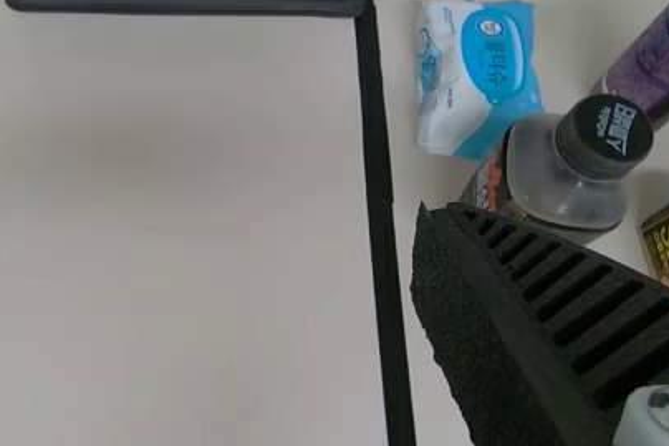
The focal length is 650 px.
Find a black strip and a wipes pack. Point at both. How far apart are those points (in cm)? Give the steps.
Black strip: at (371, 82), depth ≈ 51.9 cm
Wipes pack: at (474, 45), depth ≈ 46.9 cm
Offset in the image plane ≈ 6.7 cm
Depth offset = 51.9 - 46.9 = 5.0 cm
Straight-line distance = √(offset in the image plane² + depth offset²) = √(6.7² + 5.0²) = 8.4 cm
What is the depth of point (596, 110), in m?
0.315
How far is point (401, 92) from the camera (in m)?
0.516
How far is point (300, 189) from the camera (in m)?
0.478
